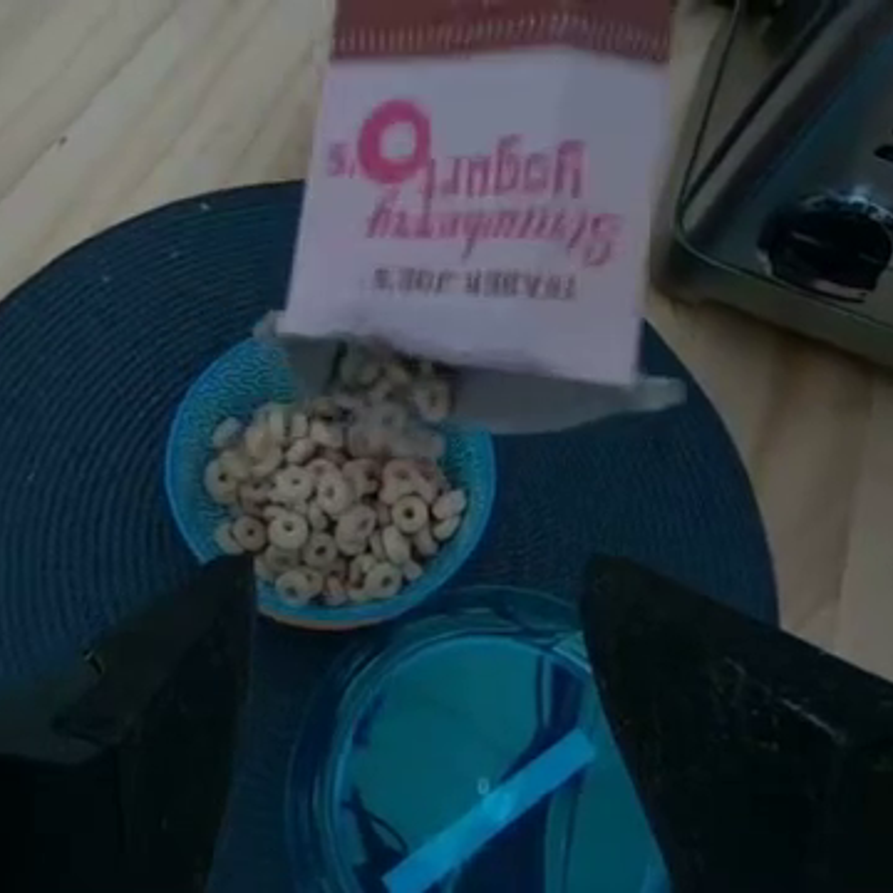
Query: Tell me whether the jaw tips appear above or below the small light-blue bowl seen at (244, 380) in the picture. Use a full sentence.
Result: The jaw tips appear below the small light-blue bowl seen at (244, 380) in the picture.
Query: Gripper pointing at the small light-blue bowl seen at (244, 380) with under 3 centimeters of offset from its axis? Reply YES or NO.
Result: NO
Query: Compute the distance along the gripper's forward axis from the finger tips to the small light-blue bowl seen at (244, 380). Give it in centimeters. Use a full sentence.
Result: In the gripper's forward direction, the gap from the tips to the small light-blue bowl seen at (244, 380) measures 21.1 centimeters.
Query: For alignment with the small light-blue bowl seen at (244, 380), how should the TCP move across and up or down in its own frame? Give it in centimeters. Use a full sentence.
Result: The alignment correction needed for the small light-blue bowl seen at (244, 380) in the gripper's own frame is 5.5 centimeters to the left and 2.6 centimeters down.
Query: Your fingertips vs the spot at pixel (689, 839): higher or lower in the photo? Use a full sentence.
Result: In the photo, the fingertips appear higher than the spot at pixel (689, 839).
